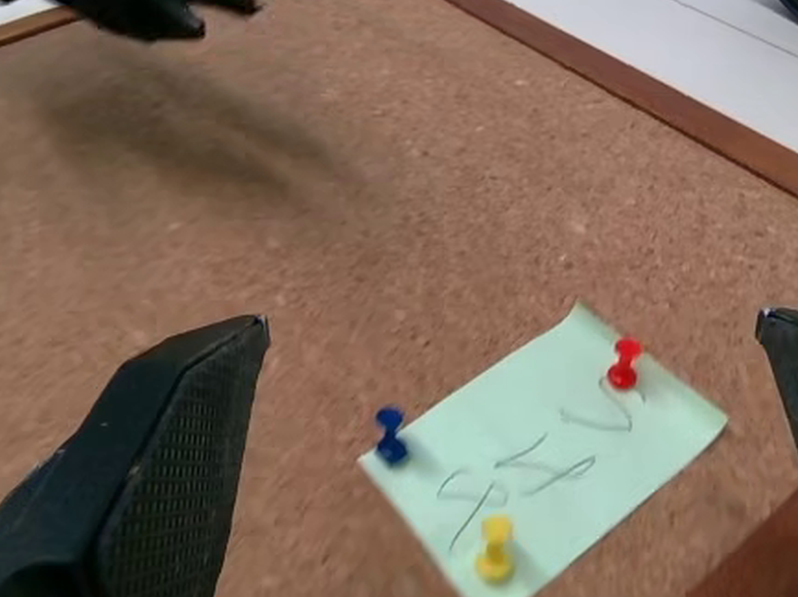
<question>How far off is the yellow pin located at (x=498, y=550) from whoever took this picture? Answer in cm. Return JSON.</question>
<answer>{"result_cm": 15.0}</answer>
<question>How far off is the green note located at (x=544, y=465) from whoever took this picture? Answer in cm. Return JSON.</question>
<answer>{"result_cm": 17.0}</answer>
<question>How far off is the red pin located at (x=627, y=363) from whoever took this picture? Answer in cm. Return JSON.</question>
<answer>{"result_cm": 17.8}</answer>
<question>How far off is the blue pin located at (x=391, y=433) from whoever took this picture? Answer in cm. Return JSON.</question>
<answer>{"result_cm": 16.7}</answer>
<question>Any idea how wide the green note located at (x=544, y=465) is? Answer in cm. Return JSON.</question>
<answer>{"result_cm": 5.0}</answer>
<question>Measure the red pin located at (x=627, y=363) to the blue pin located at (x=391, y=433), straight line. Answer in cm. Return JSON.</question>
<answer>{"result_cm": 6.0}</answer>
